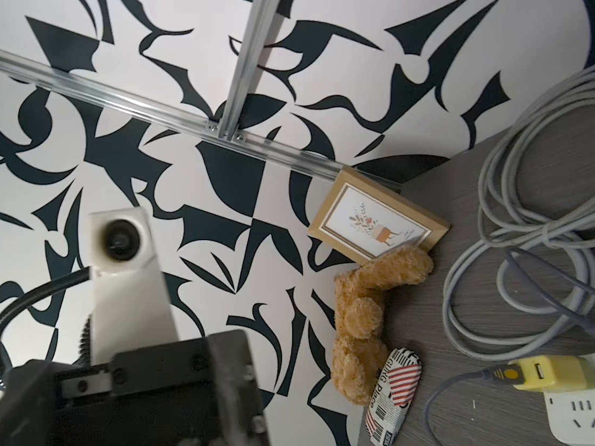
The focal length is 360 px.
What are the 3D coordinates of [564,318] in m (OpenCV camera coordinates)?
(0.260, 0.094, 0.440)

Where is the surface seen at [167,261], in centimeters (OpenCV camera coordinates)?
(-27.3, 7.6, 70.9)

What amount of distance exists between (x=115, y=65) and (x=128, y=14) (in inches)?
5.64

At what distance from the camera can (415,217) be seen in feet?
2.202

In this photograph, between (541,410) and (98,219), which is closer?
(98,219)

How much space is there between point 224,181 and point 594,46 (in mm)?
563

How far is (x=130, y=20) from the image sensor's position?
0.536 metres

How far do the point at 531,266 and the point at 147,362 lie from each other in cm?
49.9

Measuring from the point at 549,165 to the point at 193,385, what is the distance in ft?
1.752

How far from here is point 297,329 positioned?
2.568ft

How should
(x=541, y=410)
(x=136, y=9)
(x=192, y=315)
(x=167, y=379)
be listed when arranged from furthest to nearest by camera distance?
(x=192, y=315) → (x=136, y=9) → (x=541, y=410) → (x=167, y=379)

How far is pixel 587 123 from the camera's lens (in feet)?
1.716

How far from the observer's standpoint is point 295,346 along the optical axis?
2.536 ft

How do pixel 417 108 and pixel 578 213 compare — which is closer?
pixel 578 213

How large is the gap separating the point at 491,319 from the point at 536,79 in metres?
0.295

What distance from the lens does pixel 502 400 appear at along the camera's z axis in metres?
0.490

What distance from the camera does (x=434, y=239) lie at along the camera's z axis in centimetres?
67.6

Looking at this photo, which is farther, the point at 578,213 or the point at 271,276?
the point at 271,276

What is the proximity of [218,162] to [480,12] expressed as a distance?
490 millimetres

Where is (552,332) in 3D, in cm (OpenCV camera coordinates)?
(25.5, 11.0, 44.6)

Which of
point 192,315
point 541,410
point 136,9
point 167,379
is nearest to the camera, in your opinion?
point 167,379

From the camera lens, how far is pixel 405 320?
695 mm

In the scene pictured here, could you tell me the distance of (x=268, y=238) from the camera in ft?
2.624
